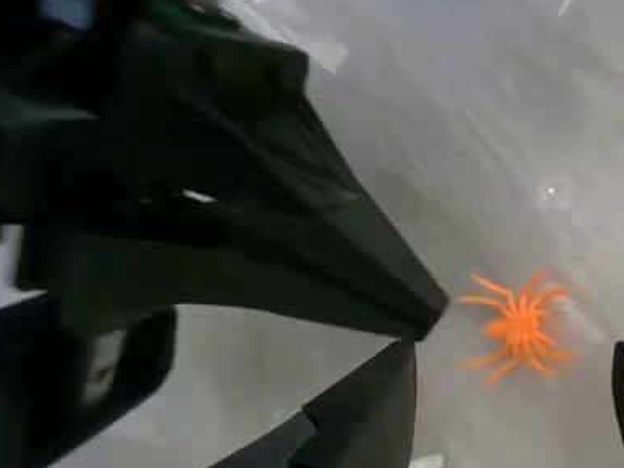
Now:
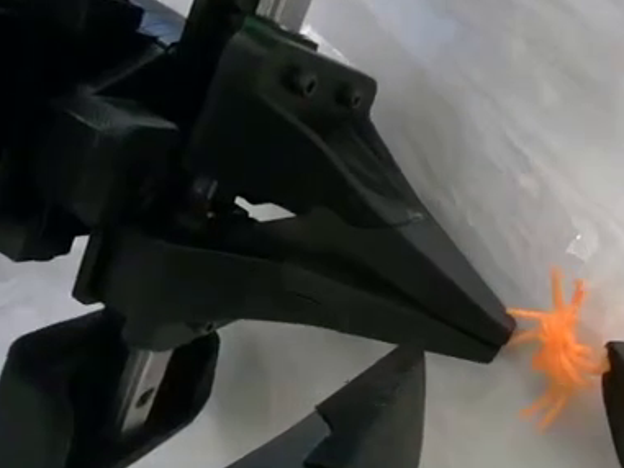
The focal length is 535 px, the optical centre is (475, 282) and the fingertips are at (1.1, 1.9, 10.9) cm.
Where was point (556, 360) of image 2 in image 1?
[524, 326]
